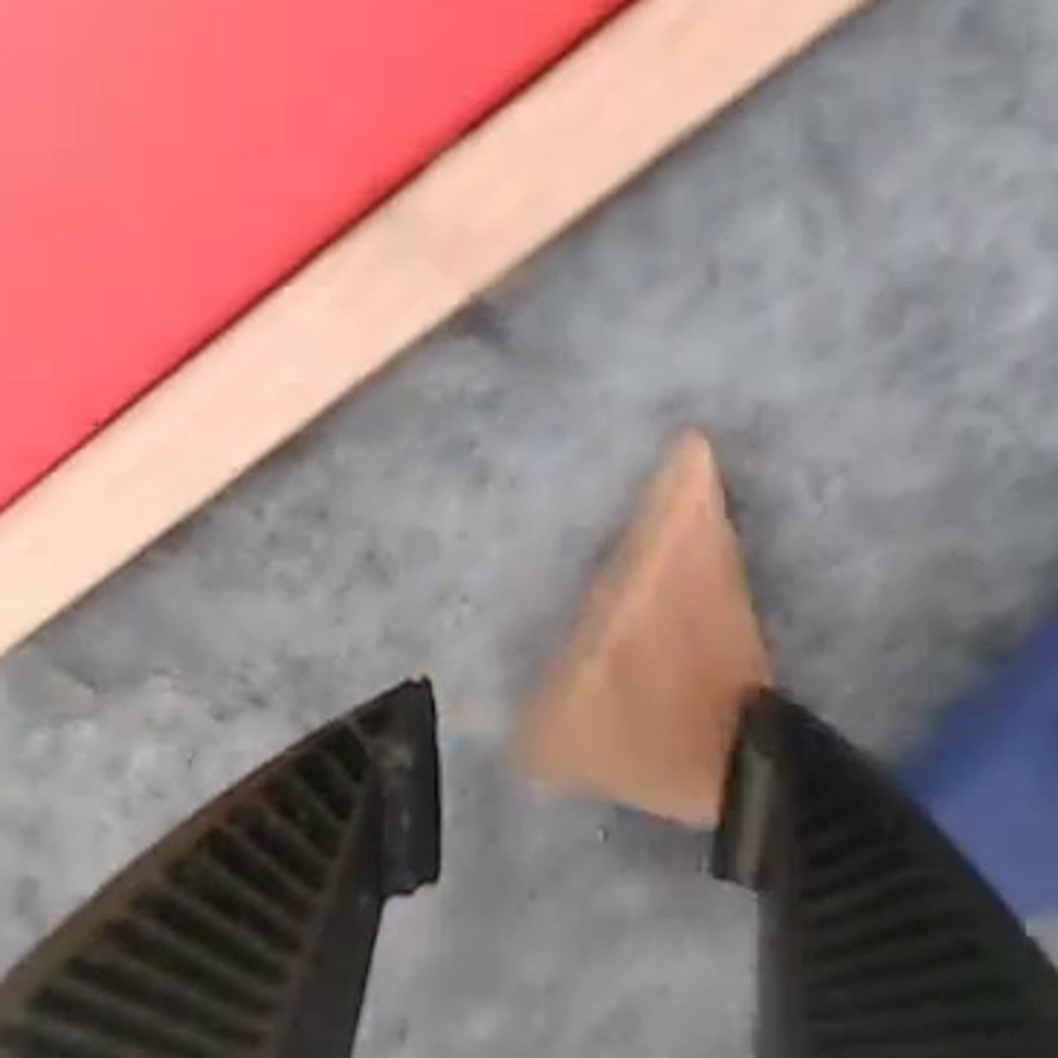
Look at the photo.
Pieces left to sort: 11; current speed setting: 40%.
Query: Camera distance of the tan triangle located at (650,647)? Round it. Use a full sentence.
Result: The estimated depth of the tan triangle located at (650,647) from the camera is 5 inches.
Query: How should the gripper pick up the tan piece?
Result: Center it, then grip its sides gently
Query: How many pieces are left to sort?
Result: 11 pieces
Query: Could you tell me whether the tan triangle located at (650,647) would fit into a gap 2 inches wide?
Result: yep
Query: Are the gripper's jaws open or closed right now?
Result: Open
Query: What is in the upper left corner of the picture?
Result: It is a flat red surface with a pale, wood-like strip along its edge.
